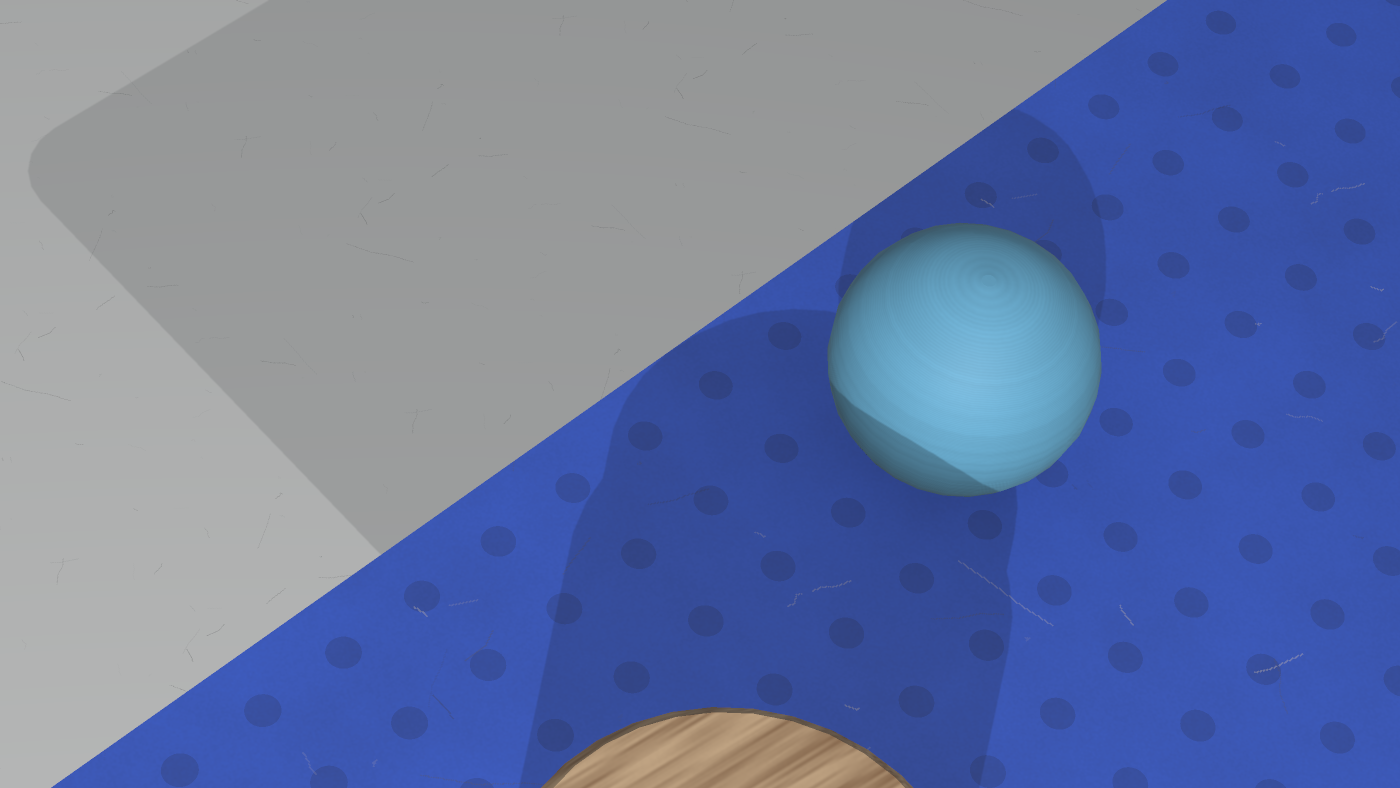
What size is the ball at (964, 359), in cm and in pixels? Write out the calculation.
Physical size ≈ 5.6 cm
Edges: (868, 456), (1061, 263)
Apparent size = √((1061 - 868)² + (456 - 263)²) = 273 px
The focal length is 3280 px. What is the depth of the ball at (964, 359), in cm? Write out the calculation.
Depth = focal length × physical size / apparent size = 3280 × 5.6 / 273 = 67.3 cm
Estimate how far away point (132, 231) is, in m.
1.545
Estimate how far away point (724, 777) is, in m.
0.521
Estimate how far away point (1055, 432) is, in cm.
66.4
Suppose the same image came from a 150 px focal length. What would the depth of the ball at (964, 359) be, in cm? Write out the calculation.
Depth = focal length × physical size / apparent size = 150 × 5.6 / 273 = 3.1 cm
